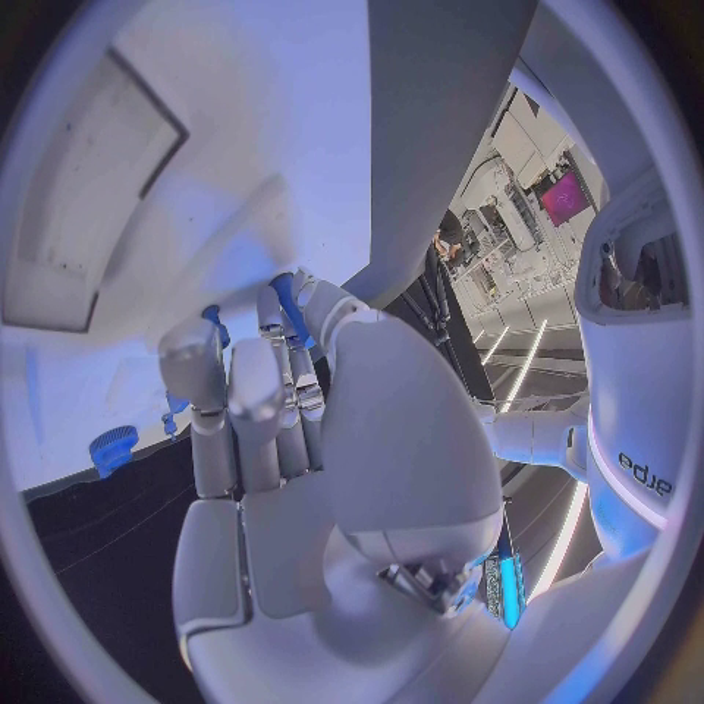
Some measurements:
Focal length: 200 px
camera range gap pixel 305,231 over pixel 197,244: 0.046 m
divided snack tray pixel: No divided snack tray in this image
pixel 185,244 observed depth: 0.062 m
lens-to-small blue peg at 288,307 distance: 0.123 m
